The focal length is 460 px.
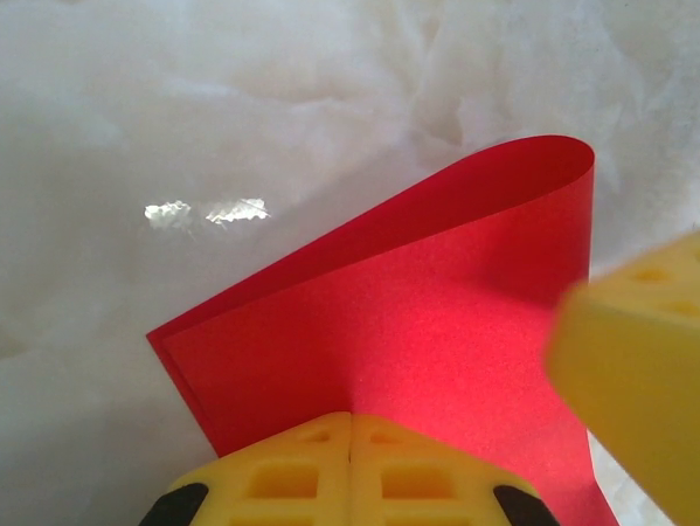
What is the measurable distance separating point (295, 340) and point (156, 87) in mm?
46

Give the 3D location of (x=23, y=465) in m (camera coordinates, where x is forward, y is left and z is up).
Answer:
(0.062, 0.045, -0.028)

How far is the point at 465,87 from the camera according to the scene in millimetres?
97

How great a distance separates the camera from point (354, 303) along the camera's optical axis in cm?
8.8

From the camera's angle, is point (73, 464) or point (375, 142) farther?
point (375, 142)

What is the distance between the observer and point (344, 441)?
0.08m

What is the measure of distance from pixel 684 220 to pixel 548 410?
9.4 cm

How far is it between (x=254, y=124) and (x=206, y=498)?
55 mm

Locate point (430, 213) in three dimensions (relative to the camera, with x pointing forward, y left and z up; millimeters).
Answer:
(95, -17, 10)

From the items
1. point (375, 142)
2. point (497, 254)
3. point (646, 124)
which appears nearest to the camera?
point (375, 142)

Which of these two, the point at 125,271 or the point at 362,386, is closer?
the point at 125,271

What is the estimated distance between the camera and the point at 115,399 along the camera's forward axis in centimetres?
6.7

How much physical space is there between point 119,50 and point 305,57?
28 millimetres

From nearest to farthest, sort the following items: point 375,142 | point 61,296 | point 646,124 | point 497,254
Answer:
point 61,296 < point 375,142 < point 497,254 < point 646,124

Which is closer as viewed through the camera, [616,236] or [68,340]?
[68,340]

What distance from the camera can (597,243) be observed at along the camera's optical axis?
0.14 m

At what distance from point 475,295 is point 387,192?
0.04 meters

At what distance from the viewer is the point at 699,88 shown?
156mm

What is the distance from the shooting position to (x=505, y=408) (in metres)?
0.12

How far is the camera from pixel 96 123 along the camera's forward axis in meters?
0.06

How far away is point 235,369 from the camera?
3.03 inches

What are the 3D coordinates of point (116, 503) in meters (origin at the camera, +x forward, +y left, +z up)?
(0.070, 0.036, -0.037)

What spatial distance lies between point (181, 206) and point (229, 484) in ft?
0.13
